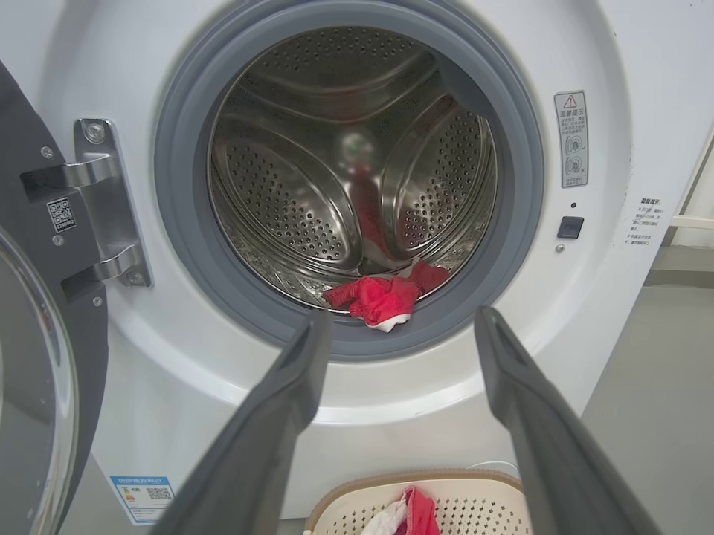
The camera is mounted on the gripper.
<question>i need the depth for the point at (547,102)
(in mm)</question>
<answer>296 mm</answer>
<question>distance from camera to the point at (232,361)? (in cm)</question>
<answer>41.0 cm</answer>
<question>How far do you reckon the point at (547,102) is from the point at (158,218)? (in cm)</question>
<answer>35.3 cm</answer>
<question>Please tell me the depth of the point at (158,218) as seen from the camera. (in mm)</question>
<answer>341 mm</answer>
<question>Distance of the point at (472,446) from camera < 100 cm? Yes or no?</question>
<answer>Yes</answer>
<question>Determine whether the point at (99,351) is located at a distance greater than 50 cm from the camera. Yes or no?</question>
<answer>No</answer>
